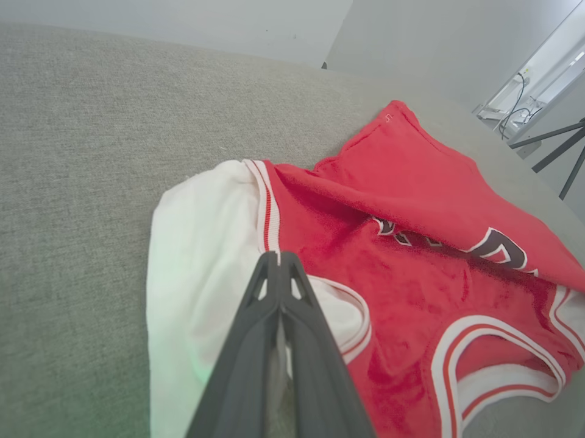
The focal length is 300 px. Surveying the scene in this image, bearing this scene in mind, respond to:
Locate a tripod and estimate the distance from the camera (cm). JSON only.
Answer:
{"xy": [583, 131], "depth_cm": 91.2}

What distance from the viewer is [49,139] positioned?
15.9 centimetres

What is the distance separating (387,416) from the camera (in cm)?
14.8

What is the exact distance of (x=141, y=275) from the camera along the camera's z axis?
5.41 inches

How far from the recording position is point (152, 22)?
0.45 m

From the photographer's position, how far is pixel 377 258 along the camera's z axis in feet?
0.65

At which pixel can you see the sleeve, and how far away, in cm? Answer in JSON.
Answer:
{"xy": [192, 256], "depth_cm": 13.7}

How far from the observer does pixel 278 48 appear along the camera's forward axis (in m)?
0.60

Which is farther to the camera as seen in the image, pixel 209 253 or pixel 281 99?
pixel 281 99

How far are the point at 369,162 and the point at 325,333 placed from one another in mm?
217

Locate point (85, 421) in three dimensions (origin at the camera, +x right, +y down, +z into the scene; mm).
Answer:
(-75, 73, 105)

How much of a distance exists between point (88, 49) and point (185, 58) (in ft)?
0.25

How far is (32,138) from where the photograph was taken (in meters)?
0.16

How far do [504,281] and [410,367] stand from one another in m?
0.15

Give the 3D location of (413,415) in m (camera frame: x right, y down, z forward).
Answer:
(0.060, 0.098, 0.152)

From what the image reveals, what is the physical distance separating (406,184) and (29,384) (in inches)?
10.49

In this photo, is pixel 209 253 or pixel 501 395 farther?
pixel 501 395

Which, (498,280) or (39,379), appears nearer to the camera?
(39,379)

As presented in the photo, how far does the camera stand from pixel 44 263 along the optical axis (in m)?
0.12
